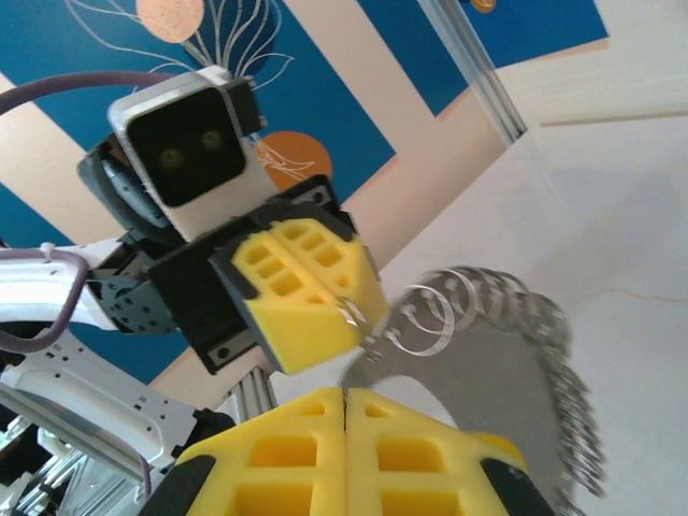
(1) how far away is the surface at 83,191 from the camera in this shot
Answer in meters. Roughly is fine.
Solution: 0.68
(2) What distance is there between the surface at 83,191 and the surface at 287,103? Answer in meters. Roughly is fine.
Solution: 0.37
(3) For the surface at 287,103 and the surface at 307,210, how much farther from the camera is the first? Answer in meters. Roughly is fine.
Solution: 0.57
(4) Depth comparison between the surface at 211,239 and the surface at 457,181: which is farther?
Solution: surface at 457,181
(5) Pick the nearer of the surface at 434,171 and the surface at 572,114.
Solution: surface at 572,114
